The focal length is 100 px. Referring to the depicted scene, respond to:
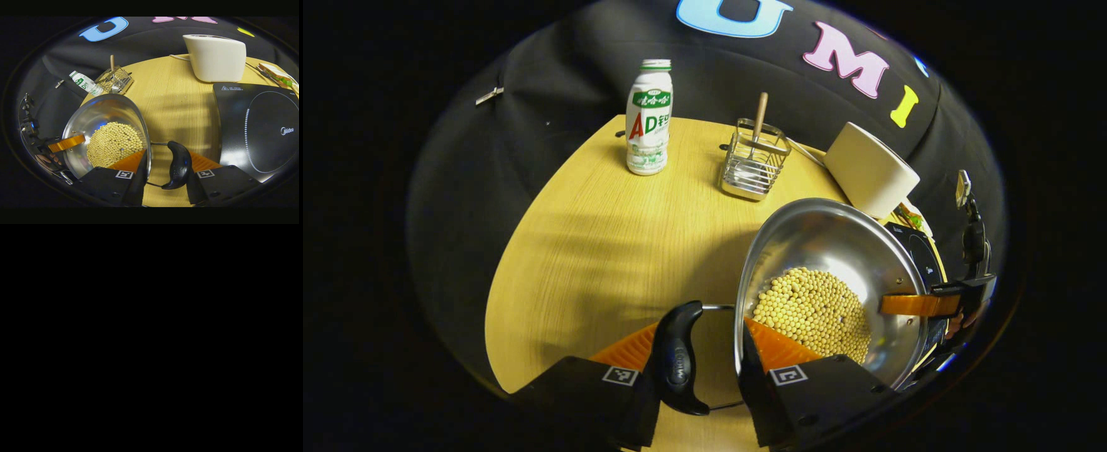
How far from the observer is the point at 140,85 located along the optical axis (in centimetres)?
31.7

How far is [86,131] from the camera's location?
0.228 m

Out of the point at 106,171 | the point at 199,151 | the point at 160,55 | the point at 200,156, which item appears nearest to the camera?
the point at 106,171

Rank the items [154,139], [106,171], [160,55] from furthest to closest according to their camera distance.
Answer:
[160,55]
[154,139]
[106,171]

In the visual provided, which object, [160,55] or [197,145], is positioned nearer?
[197,145]

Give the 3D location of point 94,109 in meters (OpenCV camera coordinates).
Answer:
(-0.150, -0.010, 0.219)

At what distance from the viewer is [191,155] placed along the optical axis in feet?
0.346

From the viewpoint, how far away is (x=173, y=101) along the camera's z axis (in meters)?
0.221

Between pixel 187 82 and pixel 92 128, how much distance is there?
31.4cm

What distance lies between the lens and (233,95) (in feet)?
0.375

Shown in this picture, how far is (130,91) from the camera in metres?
0.325

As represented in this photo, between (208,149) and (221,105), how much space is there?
0.300ft

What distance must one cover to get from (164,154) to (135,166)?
0.293 feet

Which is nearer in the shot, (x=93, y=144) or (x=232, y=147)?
(x=232, y=147)

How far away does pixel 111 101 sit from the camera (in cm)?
19.3

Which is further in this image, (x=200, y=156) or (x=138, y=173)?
(x=200, y=156)

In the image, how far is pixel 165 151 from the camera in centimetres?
16.6

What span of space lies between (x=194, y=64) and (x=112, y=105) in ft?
0.756

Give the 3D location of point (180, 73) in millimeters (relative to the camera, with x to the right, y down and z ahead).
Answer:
(94, -147, 271)

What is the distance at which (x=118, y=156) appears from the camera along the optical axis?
18.0 cm

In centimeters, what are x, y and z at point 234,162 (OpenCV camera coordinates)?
(11.3, 7.7, 6.6)

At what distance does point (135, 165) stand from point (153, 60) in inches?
19.87

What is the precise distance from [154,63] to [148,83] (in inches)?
7.10
